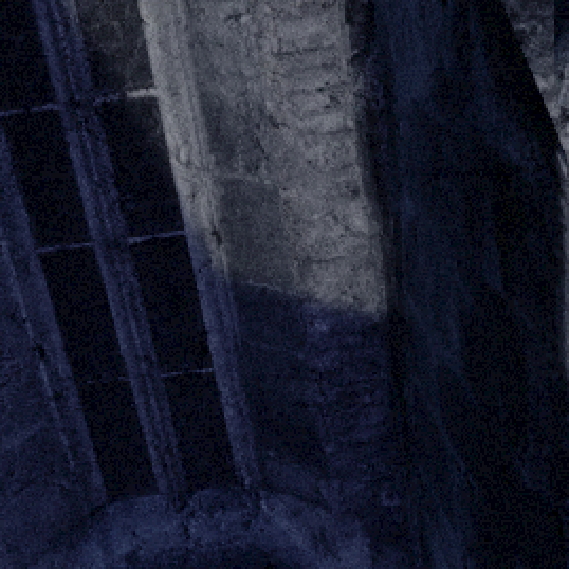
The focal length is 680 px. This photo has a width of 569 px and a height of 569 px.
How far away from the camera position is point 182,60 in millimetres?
2374

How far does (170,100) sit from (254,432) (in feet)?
5.09

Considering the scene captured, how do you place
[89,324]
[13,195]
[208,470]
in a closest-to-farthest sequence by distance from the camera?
[13,195] → [89,324] → [208,470]

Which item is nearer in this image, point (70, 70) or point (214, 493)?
point (70, 70)

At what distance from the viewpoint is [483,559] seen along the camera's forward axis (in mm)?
2328

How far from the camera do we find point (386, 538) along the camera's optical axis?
3.28 meters

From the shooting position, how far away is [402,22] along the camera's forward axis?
6.17ft

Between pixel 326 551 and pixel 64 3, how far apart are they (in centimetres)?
261

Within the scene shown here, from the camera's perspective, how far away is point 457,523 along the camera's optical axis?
8.28ft

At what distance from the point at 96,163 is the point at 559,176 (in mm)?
1857

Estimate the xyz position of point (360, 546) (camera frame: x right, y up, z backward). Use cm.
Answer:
(34, -113, -328)

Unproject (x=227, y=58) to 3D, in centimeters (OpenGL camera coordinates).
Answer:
(-20, 80, -226)

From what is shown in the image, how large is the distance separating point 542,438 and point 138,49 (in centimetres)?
181

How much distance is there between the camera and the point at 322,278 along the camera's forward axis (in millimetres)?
2616

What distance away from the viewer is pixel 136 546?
11.0 ft

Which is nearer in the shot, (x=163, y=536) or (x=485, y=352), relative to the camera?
(x=485, y=352)

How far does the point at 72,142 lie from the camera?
8.33ft

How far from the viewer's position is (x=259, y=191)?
249cm

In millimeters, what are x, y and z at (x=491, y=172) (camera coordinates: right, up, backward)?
(481, 269, -1549)

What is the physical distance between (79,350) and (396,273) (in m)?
1.40

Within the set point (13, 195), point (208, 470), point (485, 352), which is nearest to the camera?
point (485, 352)

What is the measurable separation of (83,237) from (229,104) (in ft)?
2.79

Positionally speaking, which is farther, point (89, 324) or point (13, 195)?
point (89, 324)
